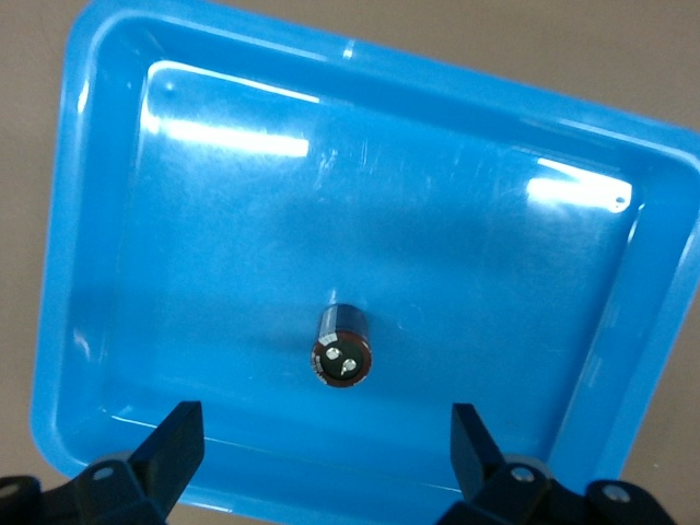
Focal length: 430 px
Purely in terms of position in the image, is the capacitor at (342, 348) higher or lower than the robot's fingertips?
In the image, the capacitor at (342, 348) appears higher than the robot's fingertips.
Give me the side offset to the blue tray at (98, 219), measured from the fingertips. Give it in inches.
My estimate is 4.9in left.
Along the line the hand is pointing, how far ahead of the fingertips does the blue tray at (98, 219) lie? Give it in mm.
Still 66mm.
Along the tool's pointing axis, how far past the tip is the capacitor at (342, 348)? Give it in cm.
4.4cm along the approach axis.
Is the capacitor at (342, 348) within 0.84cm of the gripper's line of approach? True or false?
false
